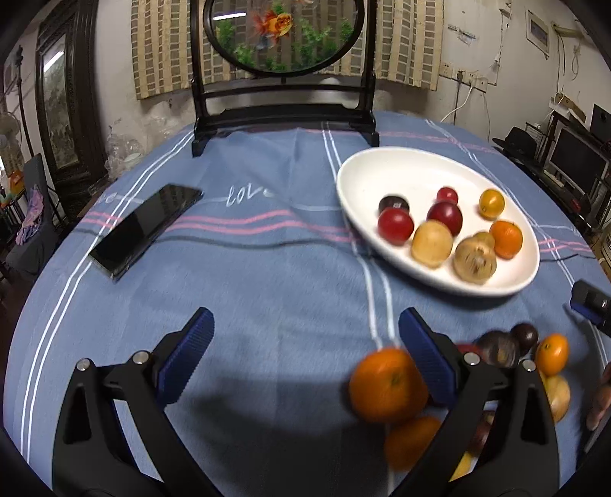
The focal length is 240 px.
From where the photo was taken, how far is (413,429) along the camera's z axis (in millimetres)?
79

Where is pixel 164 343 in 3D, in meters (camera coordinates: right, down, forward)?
(-0.055, 0.039, 0.073)

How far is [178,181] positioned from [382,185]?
28.3 cm

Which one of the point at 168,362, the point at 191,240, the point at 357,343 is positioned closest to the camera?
the point at 168,362

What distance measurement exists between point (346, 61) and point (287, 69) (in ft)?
2.02

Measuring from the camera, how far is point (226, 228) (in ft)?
0.74

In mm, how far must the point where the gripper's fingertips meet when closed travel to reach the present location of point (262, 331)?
42

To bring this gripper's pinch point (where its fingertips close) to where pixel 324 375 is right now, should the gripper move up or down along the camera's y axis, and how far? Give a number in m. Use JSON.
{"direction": "down", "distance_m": 0.046}

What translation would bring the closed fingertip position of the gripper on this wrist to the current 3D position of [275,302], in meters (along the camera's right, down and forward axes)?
(-0.022, 0.009, 0.035)

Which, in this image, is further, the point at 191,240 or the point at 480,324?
the point at 191,240

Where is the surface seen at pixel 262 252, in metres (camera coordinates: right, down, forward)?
(-0.038, 0.008, 0.202)

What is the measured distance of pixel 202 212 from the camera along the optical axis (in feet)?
0.80

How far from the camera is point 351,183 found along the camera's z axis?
251mm

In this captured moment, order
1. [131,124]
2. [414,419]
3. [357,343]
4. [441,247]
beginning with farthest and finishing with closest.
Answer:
[131,124]
[441,247]
[357,343]
[414,419]

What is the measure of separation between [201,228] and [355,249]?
0.505 feet

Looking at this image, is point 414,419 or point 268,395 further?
point 268,395

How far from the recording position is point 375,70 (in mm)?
801

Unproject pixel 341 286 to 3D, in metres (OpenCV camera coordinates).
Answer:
(0.027, 0.033, 0.173)

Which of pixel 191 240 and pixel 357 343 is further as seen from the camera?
pixel 191 240

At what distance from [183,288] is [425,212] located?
260mm

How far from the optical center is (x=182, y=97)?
0.89 m

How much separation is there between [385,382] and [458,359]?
4.3 centimetres

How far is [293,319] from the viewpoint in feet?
0.51

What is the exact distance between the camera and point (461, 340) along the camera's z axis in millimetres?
138

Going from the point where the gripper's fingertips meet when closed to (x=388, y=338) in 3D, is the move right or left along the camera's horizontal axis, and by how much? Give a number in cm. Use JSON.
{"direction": "right", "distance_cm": 5.7}

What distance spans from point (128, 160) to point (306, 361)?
1.28 metres

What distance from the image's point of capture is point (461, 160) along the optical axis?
0.37 meters
